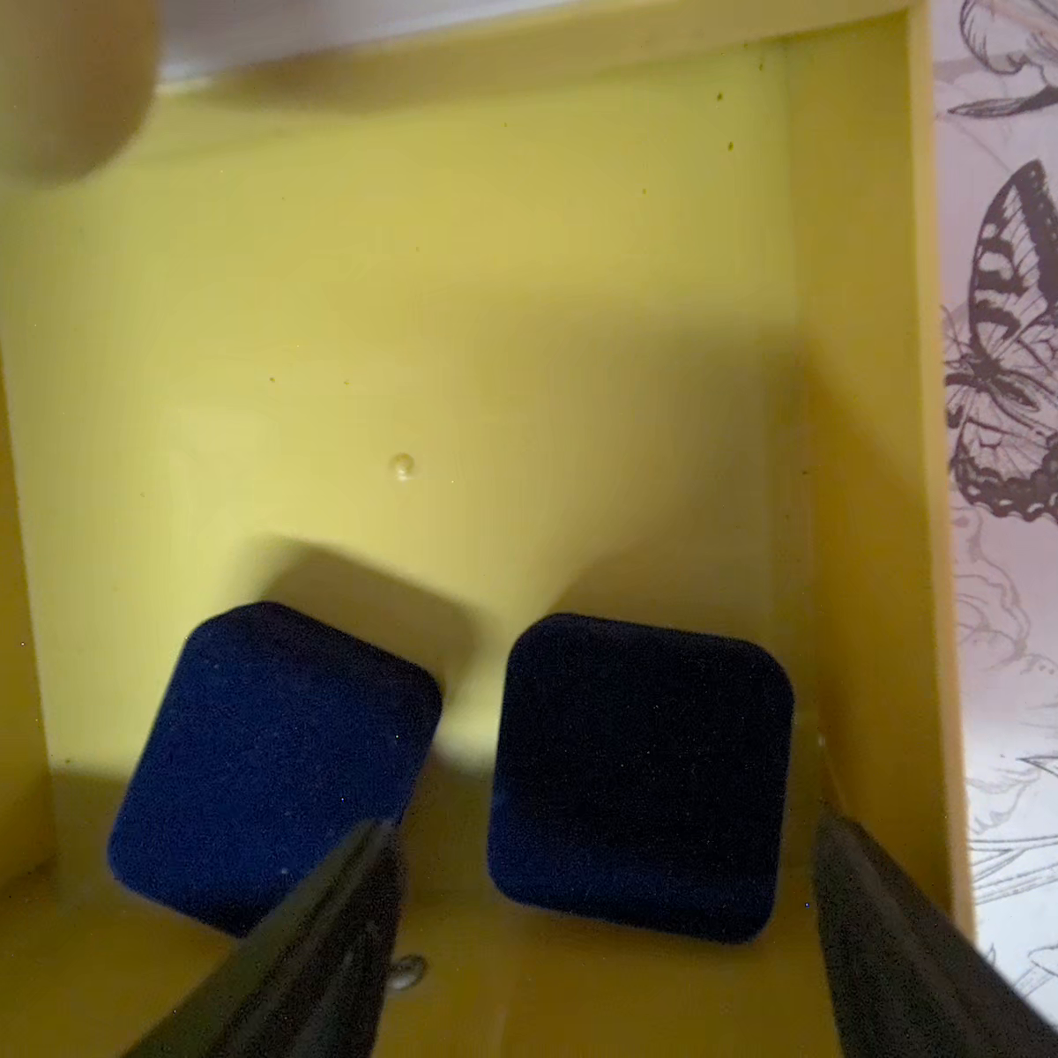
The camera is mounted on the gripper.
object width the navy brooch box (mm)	60
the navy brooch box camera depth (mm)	122
